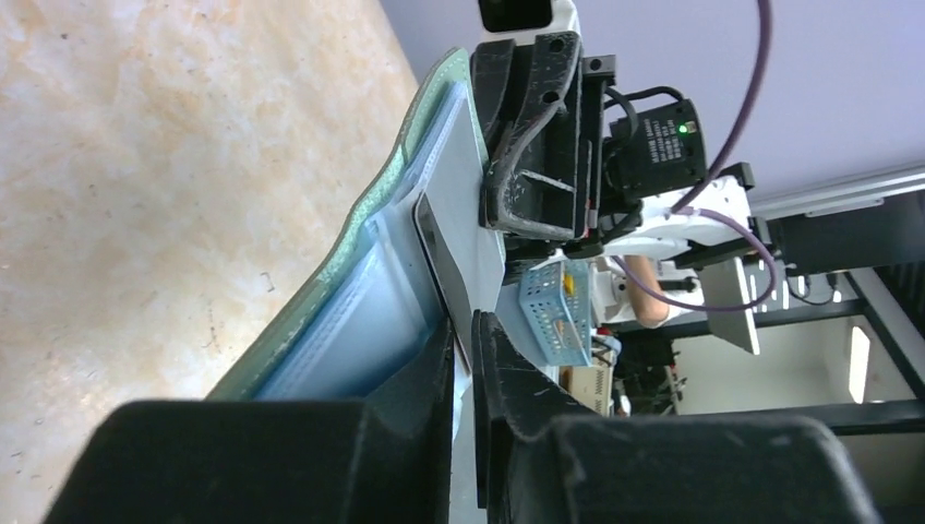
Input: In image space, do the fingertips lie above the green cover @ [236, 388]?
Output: yes
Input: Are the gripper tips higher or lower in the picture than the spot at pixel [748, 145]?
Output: lower
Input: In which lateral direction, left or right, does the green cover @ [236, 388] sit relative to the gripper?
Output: left
